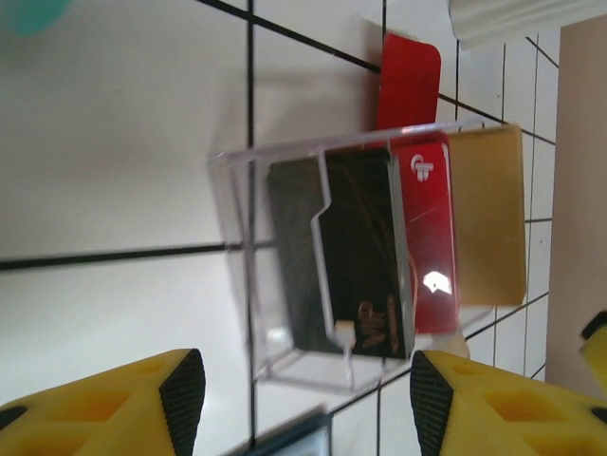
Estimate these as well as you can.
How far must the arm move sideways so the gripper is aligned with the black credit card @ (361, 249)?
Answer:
Estimate: 2 centimeters right.
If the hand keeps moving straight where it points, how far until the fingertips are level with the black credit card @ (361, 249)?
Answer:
Something like 7 centimeters.
